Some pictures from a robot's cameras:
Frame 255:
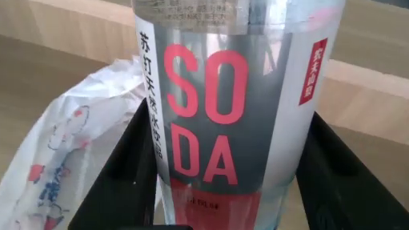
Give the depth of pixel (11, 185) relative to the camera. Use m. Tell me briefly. In this image, the depth of pixel (11, 185) is roughly 0.352m.
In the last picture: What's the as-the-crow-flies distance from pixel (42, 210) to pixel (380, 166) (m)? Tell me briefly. Between pixel (42, 210) and pixel (380, 166), the distance is 0.647m.
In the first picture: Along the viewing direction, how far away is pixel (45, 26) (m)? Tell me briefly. The camera sees pixel (45, 26) at a depth of 0.542m.
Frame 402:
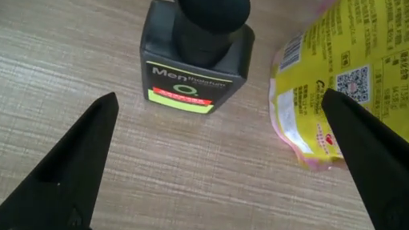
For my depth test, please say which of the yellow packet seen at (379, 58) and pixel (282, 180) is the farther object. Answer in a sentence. For the yellow packet seen at (379, 58) versus pixel (282, 180), the deeper object is pixel (282, 180).
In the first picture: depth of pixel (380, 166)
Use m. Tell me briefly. The camera is separated from pixel (380, 166) by 0.560m.
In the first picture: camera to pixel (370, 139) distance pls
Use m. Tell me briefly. The distance between the lens and pixel (370, 139) is 0.587m.
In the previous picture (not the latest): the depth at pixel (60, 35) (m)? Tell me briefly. From the lens, pixel (60, 35) is about 0.552m away.
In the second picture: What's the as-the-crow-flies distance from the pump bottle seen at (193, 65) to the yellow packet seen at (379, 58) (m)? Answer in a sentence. The pump bottle seen at (193, 65) and the yellow packet seen at (379, 58) sit about 0.121m from each other.
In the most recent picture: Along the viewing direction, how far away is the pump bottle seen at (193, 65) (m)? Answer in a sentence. The depth at the pump bottle seen at (193, 65) is 0.153m.
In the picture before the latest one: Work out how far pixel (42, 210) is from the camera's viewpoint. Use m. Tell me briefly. The depth at pixel (42, 210) is 0.383m.
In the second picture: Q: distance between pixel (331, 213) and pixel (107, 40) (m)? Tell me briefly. Measured in 3D, the distance from pixel (331, 213) to pixel (107, 40) is 0.277m.
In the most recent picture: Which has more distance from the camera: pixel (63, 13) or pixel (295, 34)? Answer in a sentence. Given pixel (295, 34) and pixel (63, 13), the farther one from the lens is pixel (295, 34).
